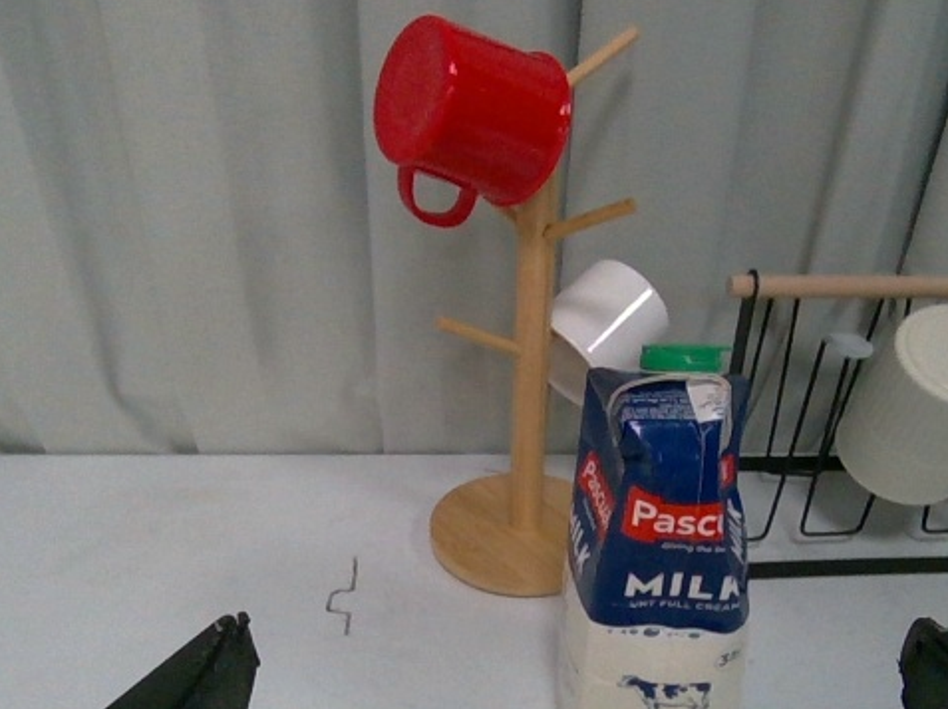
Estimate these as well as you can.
Q1. Camera frame question: should the TCP go up or down to point at the cup at pixel x=472, y=112?
A1. up

Q2. would 13 cm of forward travel leave the gripper short of the white mug at pixel x=943, y=390
A2. yes

Q3. How far is the white mug at pixel x=943, y=390 displaced sideways from the gripper fingers? Round it.
A3. 23 cm right

Q4. Which way is the cup at pixel x=472, y=112, left or right of the gripper jaws?
A4. left

